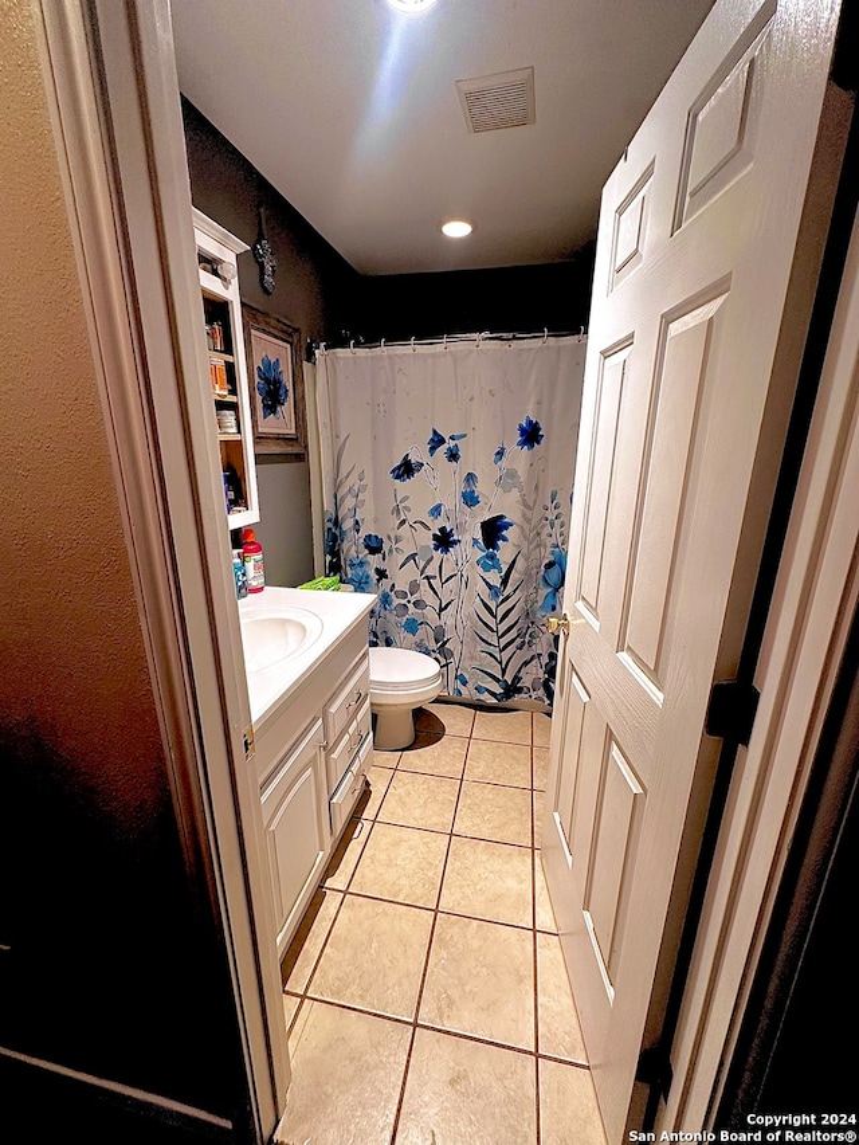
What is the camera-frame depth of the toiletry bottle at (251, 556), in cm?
172.0
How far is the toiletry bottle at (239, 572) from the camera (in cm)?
168.3
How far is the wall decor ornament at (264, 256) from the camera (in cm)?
177.7
